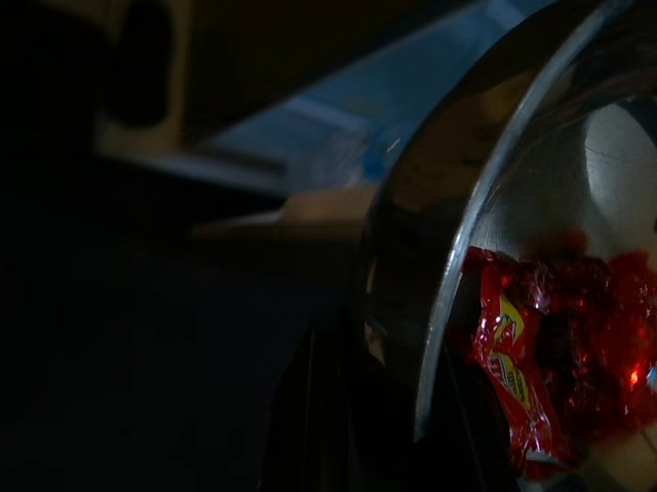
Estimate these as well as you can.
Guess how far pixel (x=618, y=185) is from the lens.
Estimated at 5.7 in.
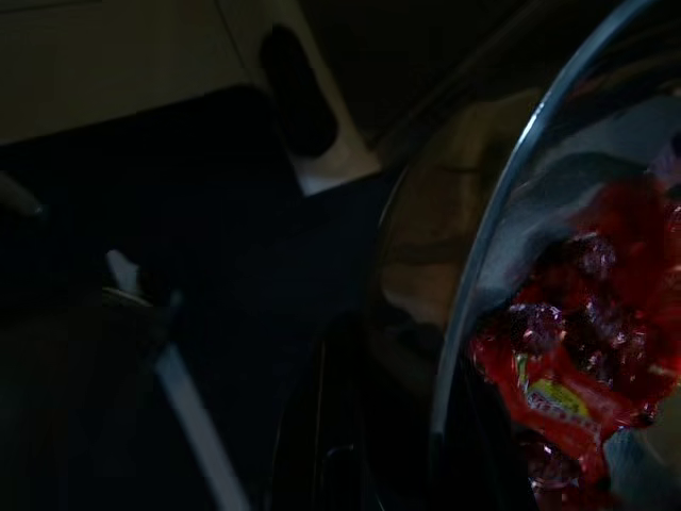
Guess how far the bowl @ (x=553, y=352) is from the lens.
Estimated at 5.5 in.
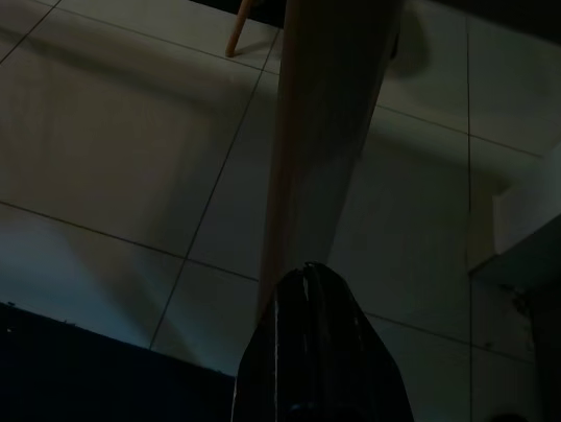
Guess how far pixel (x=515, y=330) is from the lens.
Estimated at 35.4 in.
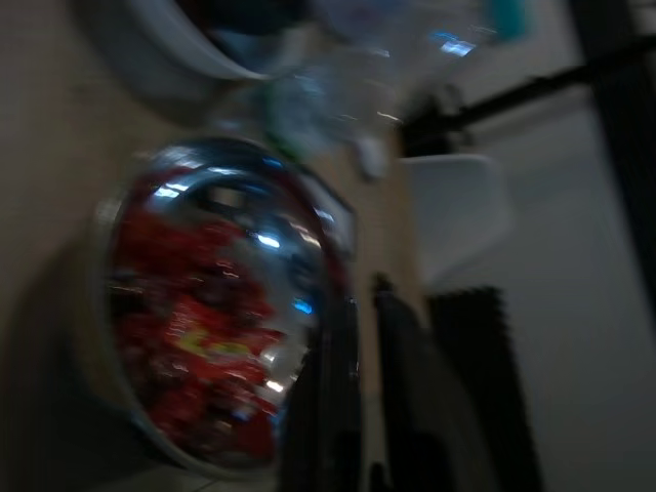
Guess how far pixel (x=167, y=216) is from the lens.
Estimated at 9.7 in.
